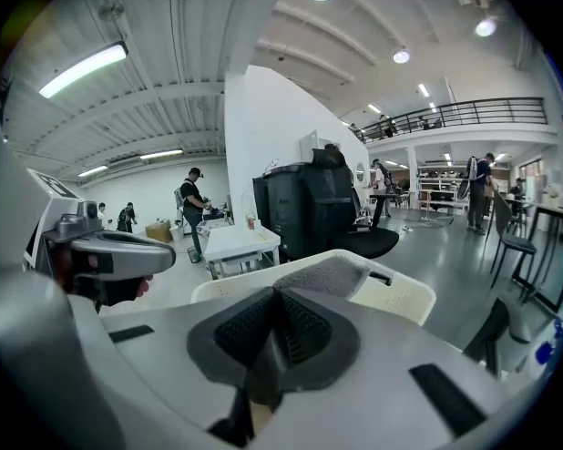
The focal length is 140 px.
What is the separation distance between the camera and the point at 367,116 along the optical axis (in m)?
4.89

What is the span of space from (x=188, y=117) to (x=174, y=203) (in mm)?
2837

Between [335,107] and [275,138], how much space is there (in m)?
5.77

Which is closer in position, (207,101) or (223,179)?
(207,101)

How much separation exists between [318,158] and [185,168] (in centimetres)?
460.5

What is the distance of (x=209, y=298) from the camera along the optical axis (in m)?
0.23

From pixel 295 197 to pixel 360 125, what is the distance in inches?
289.28

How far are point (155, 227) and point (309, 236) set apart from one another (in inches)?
173.80

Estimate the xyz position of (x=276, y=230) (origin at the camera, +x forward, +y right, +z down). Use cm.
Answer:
(149.5, -5.5, 5.5)

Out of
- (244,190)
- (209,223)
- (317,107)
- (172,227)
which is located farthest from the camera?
(172,227)

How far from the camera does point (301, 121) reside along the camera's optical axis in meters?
2.50

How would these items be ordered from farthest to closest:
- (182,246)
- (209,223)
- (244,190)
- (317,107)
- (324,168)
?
(182,246), (317,107), (209,223), (244,190), (324,168)

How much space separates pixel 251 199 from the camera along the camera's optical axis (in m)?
1.49

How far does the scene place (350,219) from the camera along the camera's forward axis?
1207 mm

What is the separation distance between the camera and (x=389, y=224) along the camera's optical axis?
259.4 centimetres

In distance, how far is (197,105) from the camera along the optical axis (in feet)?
5.78

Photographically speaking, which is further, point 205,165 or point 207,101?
point 205,165

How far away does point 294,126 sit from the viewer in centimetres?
244.3

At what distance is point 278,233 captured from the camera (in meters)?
1.48

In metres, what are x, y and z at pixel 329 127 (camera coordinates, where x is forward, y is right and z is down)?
(2.821, 1.169, -2.355)

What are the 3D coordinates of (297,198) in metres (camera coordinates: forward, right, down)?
(1.199, 0.142, -0.239)

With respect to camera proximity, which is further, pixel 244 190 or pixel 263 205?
pixel 263 205

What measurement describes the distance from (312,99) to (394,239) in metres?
3.54
